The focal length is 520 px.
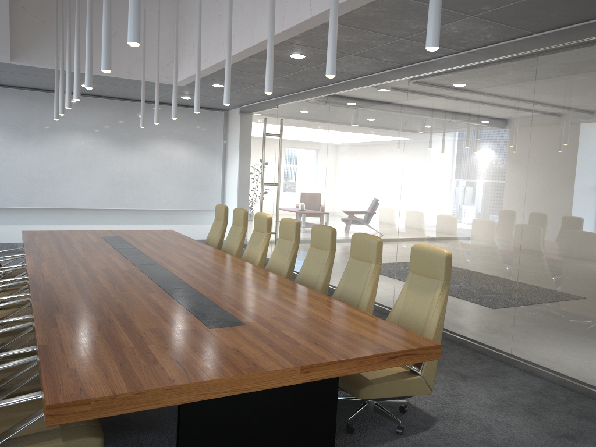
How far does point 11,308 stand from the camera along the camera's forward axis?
5224 millimetres

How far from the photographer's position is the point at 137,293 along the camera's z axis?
4.30 metres

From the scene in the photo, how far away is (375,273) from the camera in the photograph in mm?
4834

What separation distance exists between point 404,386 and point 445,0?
10.6 feet

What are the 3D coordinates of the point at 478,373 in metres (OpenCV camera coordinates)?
(1.85, 1.55, 5.31)

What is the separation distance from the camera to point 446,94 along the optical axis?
644 centimetres

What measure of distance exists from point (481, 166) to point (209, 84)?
17.5ft

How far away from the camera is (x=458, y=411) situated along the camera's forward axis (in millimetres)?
4412

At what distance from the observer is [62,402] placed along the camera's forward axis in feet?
7.40

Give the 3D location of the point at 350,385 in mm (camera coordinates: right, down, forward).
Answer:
(383, 1193, 3799)

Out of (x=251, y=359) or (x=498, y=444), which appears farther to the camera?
(x=498, y=444)

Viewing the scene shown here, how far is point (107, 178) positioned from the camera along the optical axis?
11.7m

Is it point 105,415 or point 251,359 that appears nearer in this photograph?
point 105,415

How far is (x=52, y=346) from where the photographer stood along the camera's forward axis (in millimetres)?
2940

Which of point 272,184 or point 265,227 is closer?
point 265,227

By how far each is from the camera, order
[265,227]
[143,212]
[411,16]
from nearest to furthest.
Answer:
[411,16] → [265,227] → [143,212]

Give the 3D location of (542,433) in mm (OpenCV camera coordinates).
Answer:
(1933, 1661, 4086)

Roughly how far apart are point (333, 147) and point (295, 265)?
2.48m

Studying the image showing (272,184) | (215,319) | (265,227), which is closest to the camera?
(215,319)

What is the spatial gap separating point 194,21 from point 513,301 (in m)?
6.36

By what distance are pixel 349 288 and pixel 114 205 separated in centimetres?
838

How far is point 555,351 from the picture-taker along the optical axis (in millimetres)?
5153

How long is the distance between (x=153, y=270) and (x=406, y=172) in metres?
3.68
